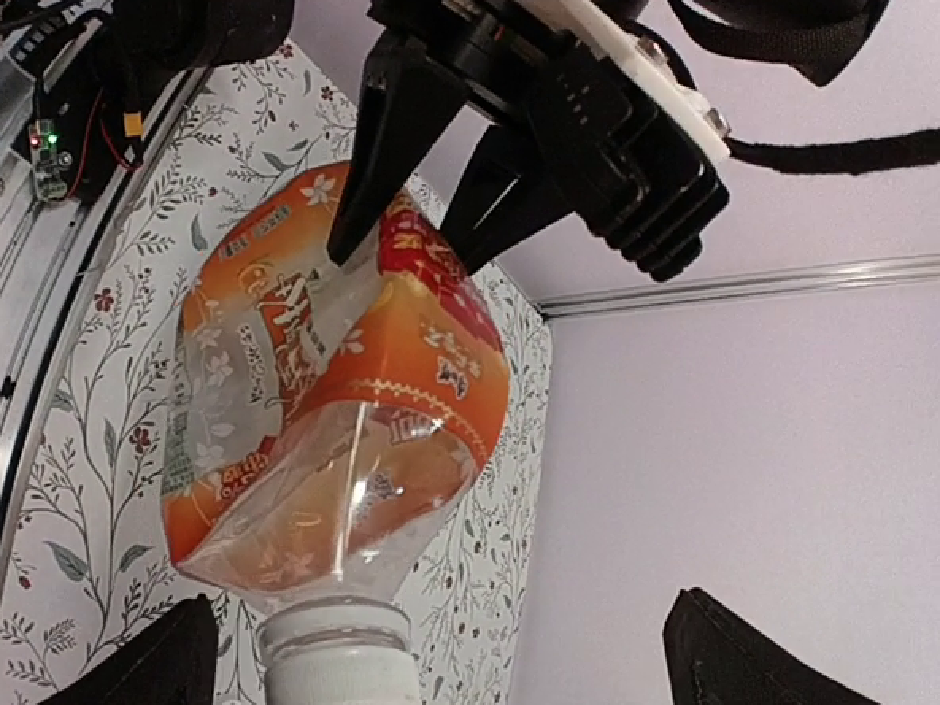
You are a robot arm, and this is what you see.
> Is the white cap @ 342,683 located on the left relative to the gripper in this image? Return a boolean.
true
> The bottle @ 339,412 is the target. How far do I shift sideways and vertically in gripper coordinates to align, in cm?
2.0 centimeters to the left, then 3.2 centimeters up
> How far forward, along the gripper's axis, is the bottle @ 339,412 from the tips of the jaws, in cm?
about 2.9 centimeters
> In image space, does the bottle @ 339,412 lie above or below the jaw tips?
above
